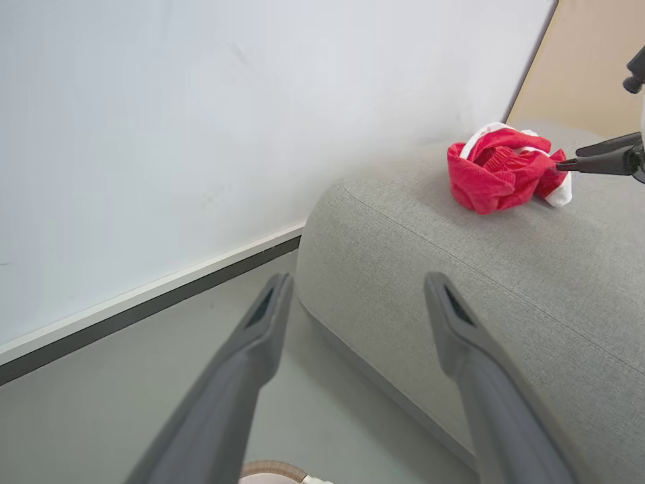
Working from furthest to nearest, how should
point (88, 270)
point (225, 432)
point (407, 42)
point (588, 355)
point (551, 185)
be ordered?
1. point (407, 42)
2. point (88, 270)
3. point (551, 185)
4. point (588, 355)
5. point (225, 432)

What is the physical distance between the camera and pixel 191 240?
624 millimetres

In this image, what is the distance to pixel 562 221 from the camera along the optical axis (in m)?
0.399

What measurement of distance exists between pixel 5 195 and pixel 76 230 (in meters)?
0.091

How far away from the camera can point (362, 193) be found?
456mm

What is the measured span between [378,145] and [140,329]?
70.7 cm

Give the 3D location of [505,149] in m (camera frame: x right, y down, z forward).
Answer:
(0.238, -0.121, 0.409)

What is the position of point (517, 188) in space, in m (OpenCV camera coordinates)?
(0.239, -0.066, 0.383)

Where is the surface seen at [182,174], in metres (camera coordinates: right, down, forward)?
(-0.222, -0.108, 0.547)

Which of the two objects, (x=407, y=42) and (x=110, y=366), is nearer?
(x=110, y=366)

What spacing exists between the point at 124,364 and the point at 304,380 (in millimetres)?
298

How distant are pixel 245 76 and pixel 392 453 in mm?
640

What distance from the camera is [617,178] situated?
534 millimetres

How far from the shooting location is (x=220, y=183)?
60.7cm

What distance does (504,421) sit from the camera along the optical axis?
0.183 feet

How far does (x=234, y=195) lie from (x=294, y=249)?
0.254 meters

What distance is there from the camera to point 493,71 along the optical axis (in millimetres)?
1181

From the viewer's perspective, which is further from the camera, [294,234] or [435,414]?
[294,234]

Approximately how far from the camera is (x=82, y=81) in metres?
0.399

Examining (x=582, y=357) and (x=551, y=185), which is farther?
(x=551, y=185)

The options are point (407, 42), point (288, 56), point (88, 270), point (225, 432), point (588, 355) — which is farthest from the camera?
point (407, 42)

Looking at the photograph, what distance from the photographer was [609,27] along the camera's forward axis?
1.114 meters

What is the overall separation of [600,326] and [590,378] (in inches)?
2.06
